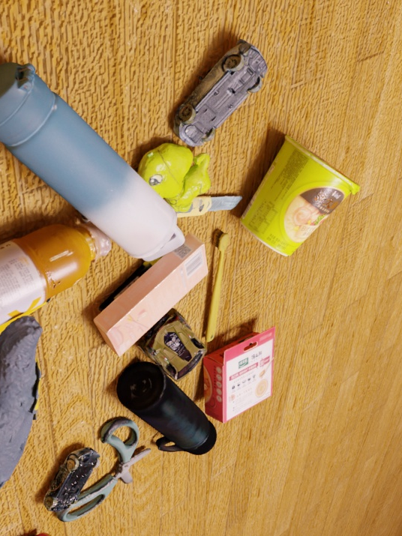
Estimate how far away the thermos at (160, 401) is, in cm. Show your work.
Edges: (129, 364), (203, 454)
Real size across the line of sight ≈ 16.6 cm
Size in pixels = √((203 − 129)² + (454 − 364)²) = 117 px
Focal length ≈ 690 px
Depth = focal length × real size ÷ size in pixels = 690 × 16.6 ÷ 117 = 97.9 cm
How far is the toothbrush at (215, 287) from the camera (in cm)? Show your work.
Edges: (224, 232), (207, 343)
Real size across the line of sight ≈ 15.1 cm
Size in pixels = √((224 − 207)² + (343 − 232)²) = 112 px
Depth = focal length × real size ÷ size in pixels = 690 × 15.1 ÷ 112 = 93.0 cm
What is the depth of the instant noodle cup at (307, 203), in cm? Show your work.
Edges: (324, 161), (265, 244)
Real size across the line of sight ≈ 12.9 cm
Size in pixels = √((324 − 265)² + (244 − 161)²) = 102 px
Depth = focal length × real size ÷ size in pixels = 690 × 12.9 ÷ 102 = 87.3 cm
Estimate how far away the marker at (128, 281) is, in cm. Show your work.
Edges: (100, 310), (158, 258)
Real size across the line of sight ≈ 9.2 cm
Size in pixels = √((158 − 100)² + (310 − 258)²) = 78 px
Depth = focal length × real size ÷ size in pixels = 690 × 9.2 ÷ 78 = 81.4 cm
